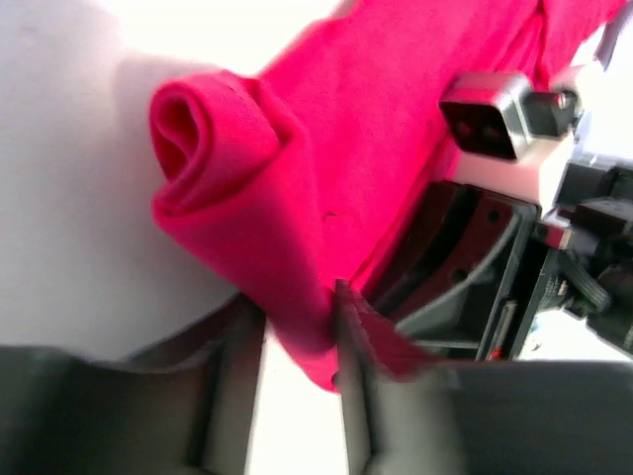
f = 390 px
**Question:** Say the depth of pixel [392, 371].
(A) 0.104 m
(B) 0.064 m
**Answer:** (B) 0.064 m

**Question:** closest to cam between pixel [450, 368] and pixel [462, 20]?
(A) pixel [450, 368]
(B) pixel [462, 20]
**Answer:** (A) pixel [450, 368]

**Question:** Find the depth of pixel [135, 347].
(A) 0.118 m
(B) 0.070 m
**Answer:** (A) 0.118 m

